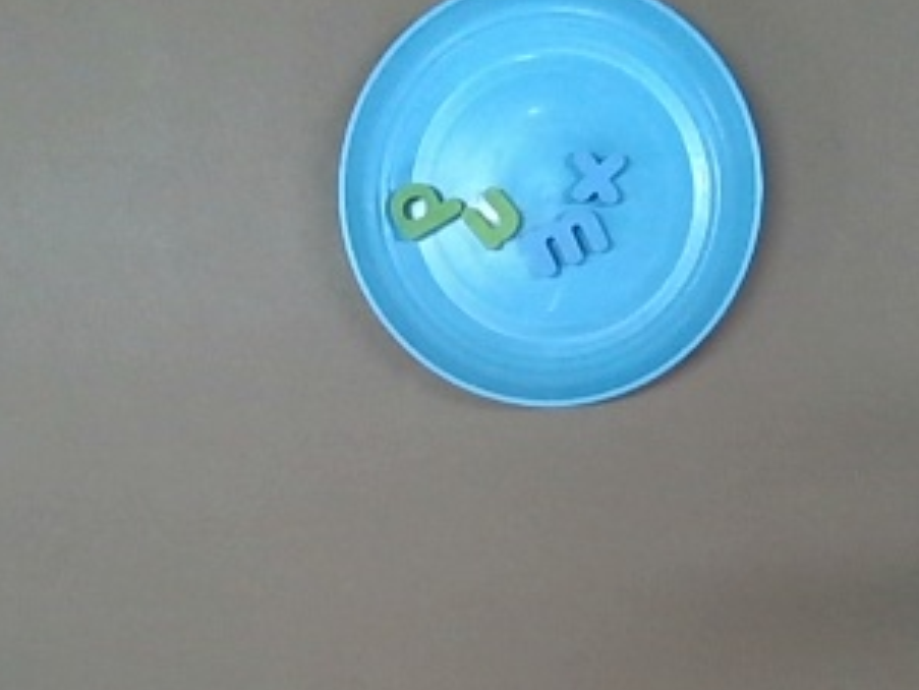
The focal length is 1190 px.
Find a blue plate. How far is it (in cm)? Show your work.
Pixel: (551, 181)
Edges: (340, 189), (761, 189)
Apparent span = 761 − 340 = 421 px
Physical span ≈ 19.9 cm
Depth = focal length × physical span / apparent span = 1190 × 19.9 / 421 = 56.2 cm
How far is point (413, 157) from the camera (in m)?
0.572
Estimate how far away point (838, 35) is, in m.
0.560
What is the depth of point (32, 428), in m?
0.615
